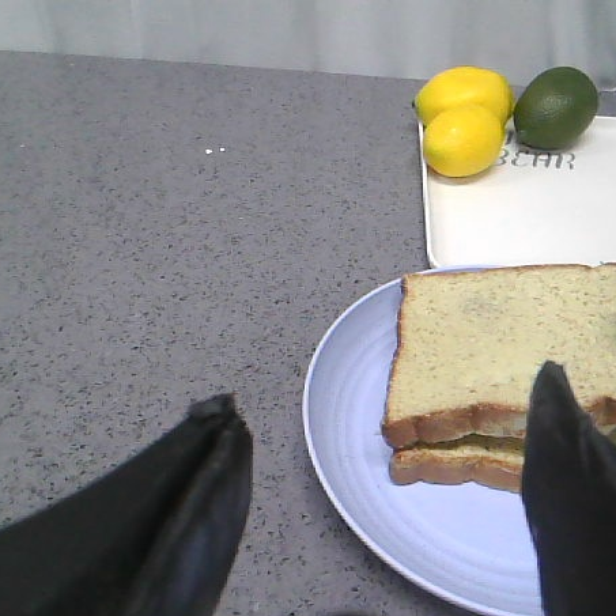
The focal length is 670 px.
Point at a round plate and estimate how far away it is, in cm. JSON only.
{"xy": [374, 449], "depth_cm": 34.4}
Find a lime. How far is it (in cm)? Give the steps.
Pixel: (556, 108)
Edges: (527, 89), (582, 132)
Apparent span = √((582 - 527)² + (132 - 89)²) = 70 px
True span ≈ 6.2 cm
Distance = focal length × true span / apparent span = 670 × 6.2 / 70 = 59.3 cm
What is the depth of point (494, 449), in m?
0.330
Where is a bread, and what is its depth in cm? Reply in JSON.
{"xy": [516, 340], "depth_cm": 34.4}
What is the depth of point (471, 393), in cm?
31.2
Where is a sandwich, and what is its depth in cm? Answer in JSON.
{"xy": [497, 465], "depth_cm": 32.7}
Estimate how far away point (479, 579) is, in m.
0.302
